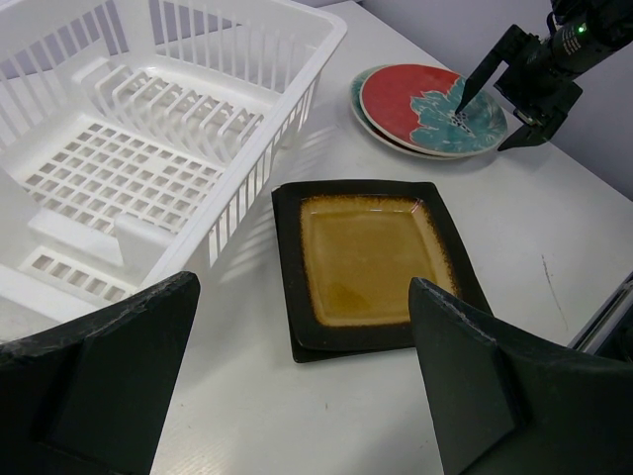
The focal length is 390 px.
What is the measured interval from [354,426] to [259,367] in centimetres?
9.8

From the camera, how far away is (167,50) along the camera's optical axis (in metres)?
0.535

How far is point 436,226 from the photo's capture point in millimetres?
444

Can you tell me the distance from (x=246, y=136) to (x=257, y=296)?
22.5cm

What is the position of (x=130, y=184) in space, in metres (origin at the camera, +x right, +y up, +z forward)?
(-0.209, 0.063, 0.433)

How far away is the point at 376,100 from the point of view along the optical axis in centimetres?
56.6

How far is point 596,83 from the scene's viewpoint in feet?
1.858

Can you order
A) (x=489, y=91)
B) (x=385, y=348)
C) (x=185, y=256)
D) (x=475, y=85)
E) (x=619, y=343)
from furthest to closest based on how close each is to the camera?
(x=489, y=91)
(x=475, y=85)
(x=619, y=343)
(x=385, y=348)
(x=185, y=256)

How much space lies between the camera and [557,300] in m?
0.444

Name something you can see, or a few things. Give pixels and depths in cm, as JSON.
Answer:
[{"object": "red-rimmed round plate", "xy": [430, 107], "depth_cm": 57.5}, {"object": "amber-centred square plate", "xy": [371, 257], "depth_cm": 42.1}, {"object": "white dish rack", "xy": [148, 148], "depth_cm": 47.3}]

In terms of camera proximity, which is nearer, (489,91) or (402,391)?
(402,391)

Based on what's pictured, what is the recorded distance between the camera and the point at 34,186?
0.413 metres

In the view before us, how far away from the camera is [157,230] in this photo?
306 mm

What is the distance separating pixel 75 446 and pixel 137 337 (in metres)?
0.030

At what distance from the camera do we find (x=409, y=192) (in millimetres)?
464

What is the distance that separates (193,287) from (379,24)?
2.527 ft

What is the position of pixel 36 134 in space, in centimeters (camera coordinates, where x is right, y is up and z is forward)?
(-32.2, 12.3, 44.1)

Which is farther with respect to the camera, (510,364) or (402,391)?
(402,391)
